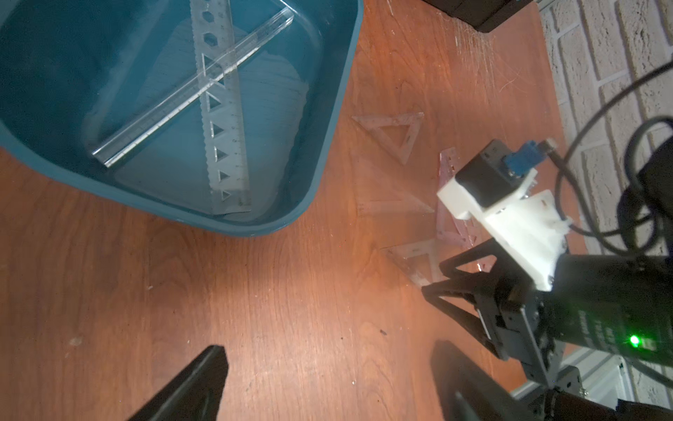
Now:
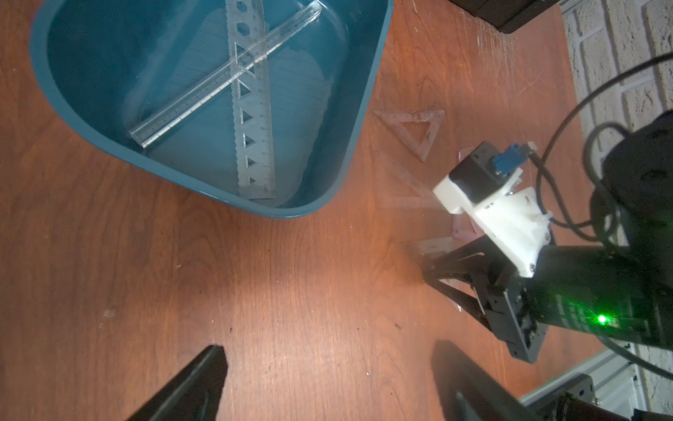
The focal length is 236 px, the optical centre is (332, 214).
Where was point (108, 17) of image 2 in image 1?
[58, 36]
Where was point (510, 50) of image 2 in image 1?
[489, 49]
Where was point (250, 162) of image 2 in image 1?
[223, 176]
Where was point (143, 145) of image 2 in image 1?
[107, 165]
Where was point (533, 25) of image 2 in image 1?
[511, 23]
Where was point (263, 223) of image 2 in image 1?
[238, 237]
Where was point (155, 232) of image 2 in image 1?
[123, 254]
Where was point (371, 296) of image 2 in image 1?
[354, 304]
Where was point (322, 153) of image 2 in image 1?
[297, 163]
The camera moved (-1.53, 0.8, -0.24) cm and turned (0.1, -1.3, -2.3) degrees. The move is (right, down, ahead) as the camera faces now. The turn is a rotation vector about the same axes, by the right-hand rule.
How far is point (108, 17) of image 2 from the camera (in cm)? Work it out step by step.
Same point in image 1: (58, 36)
Lens distortion: small, but non-square pixels can throw off triangulation
Estimated depth ~ 13.5 cm
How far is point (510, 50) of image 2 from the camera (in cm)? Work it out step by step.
Same point in image 1: (489, 49)
Lens distortion: small, but non-square pixels can throw off triangulation
Estimated depth ~ 41.7 cm
